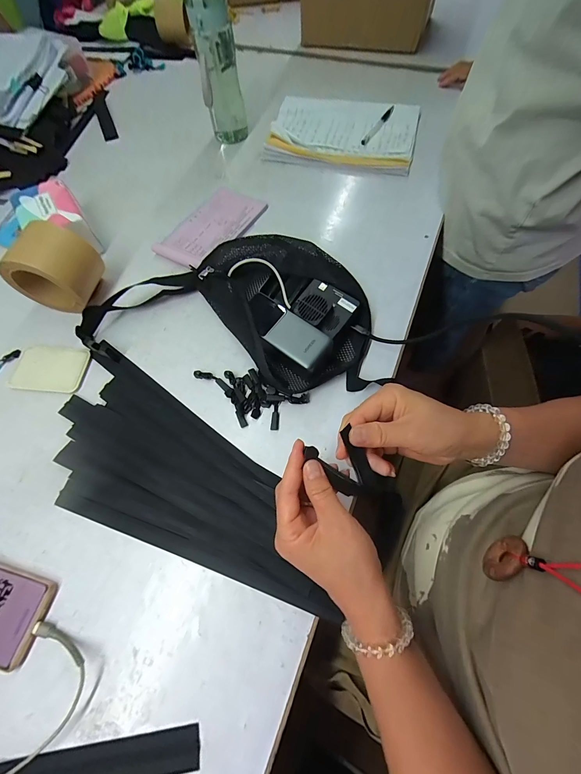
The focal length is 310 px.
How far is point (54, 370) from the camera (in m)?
0.45
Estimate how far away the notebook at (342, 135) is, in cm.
64.4
